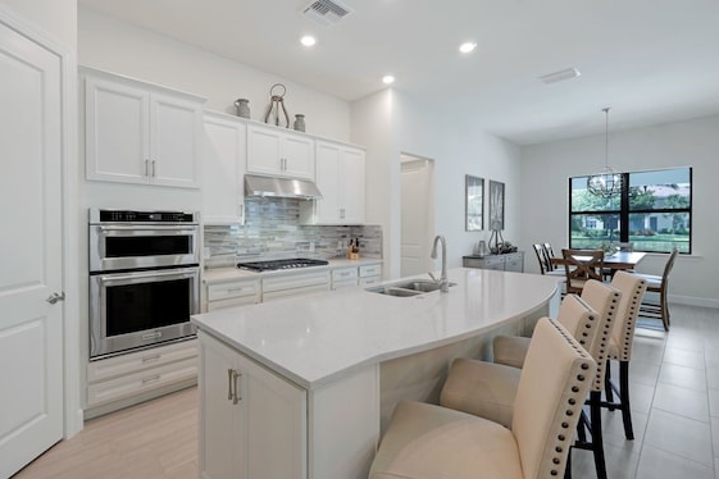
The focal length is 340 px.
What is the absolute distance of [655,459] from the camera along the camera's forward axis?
6.63 feet

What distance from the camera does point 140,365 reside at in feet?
8.12

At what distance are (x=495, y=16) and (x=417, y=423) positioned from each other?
10.2 ft

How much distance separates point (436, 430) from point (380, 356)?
335mm

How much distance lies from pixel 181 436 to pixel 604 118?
22.5 ft

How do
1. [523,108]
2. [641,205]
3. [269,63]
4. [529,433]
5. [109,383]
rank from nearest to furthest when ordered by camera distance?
[529,433], [109,383], [269,63], [523,108], [641,205]

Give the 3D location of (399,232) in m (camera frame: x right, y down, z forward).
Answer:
(0.50, -0.09, 4.45)

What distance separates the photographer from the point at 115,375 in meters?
2.37

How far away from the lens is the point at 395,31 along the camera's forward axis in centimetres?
306

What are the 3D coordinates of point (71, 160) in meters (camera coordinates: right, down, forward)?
(-1.80, -0.49, 2.06)

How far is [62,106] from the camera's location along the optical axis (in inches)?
79.3

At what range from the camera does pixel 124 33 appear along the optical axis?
2.82 meters

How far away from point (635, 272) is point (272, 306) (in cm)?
660

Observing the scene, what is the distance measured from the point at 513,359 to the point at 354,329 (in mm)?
1067

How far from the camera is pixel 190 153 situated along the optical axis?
2.75 m

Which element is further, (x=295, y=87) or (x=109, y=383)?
(x=295, y=87)

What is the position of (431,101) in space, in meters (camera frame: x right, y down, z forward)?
(0.99, -1.93, 4.81)

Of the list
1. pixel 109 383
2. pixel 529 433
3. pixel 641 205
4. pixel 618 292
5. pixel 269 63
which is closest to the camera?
pixel 529 433

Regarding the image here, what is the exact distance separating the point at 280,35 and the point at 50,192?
223 centimetres

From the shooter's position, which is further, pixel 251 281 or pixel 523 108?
pixel 523 108

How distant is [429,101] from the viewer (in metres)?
4.81

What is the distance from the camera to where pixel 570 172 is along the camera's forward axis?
6.84 metres
